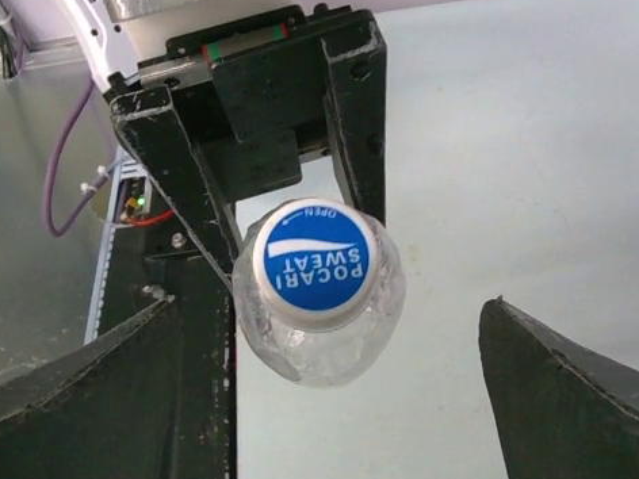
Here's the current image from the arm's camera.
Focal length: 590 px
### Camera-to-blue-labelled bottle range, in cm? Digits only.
13

